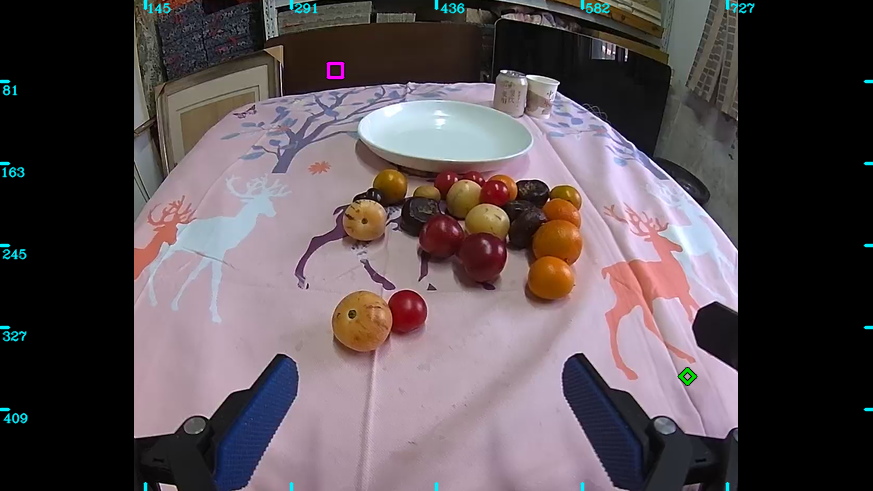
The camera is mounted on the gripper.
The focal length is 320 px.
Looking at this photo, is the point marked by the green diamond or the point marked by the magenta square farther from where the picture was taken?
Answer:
The point marked by the magenta square.
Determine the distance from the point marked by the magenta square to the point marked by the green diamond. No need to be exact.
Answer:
55 inches.
